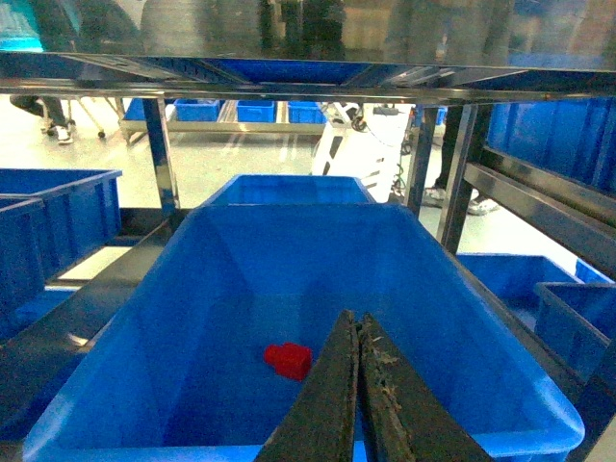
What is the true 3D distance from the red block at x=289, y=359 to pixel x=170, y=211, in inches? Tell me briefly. 28.0 in or so.
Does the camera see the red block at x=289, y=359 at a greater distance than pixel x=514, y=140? no
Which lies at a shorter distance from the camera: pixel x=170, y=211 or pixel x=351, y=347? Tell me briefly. Should be pixel x=351, y=347.
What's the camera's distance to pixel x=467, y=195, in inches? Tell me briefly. Somewhere near 38.3 in.
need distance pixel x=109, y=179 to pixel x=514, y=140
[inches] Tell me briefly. Looks like 38.4 in.
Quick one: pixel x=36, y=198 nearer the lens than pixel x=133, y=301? no
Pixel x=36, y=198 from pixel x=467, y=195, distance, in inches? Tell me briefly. Around 36.5 in.
